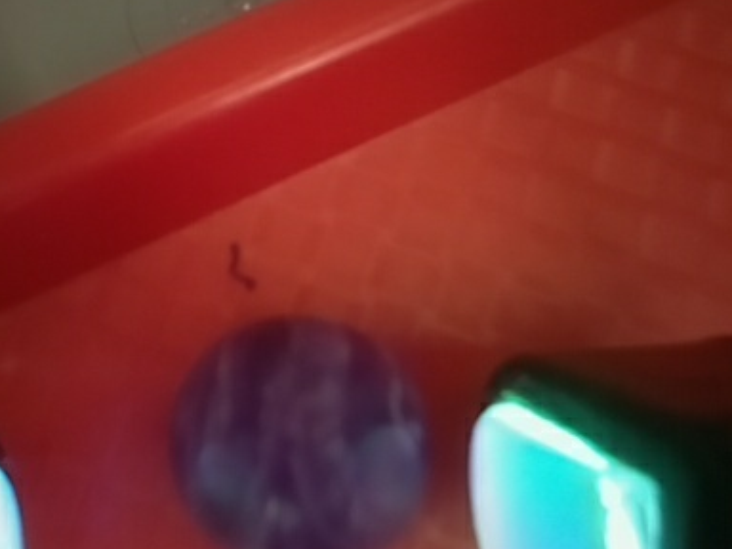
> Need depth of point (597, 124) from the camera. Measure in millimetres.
~89 millimeters
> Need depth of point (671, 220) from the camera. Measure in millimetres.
~89 millimeters
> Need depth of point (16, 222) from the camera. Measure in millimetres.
~64 millimeters
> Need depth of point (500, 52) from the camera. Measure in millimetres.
~84 millimeters
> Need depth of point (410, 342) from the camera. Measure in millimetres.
~80 millimeters
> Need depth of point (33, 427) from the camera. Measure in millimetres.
~71 millimeters
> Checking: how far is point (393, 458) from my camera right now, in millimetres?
~60 millimeters
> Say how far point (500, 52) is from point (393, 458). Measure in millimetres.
~54 millimeters
